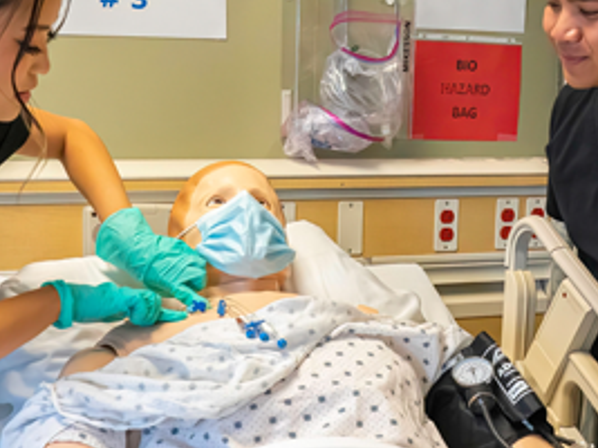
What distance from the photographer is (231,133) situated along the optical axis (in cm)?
221

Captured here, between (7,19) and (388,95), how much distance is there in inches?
50.2

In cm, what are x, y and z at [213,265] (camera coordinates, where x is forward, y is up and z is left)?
(167, -8, 16)

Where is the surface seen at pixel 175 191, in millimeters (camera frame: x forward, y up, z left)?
(2057, 76, 290)

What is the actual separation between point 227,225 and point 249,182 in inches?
6.0

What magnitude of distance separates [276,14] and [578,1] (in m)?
0.99

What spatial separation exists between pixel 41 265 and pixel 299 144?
72cm

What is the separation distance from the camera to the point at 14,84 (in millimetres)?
1104

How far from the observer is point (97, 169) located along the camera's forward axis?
164cm

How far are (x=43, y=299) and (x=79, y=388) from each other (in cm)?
14

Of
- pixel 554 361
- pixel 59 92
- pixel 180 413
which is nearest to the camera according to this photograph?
pixel 180 413

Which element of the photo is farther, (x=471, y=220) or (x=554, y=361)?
(x=471, y=220)

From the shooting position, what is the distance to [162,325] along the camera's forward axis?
153 cm

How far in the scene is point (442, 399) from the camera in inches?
60.1

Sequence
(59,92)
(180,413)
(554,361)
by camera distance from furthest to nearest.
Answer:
1. (59,92)
2. (554,361)
3. (180,413)

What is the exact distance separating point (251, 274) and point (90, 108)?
698 mm

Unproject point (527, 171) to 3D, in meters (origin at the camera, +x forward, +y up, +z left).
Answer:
(2.30, 0.14, -0.60)

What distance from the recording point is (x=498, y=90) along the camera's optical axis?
7.78ft

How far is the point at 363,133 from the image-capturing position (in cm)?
218

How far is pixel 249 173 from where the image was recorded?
1.80m

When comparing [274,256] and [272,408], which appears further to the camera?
[274,256]

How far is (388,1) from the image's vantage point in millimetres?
2244
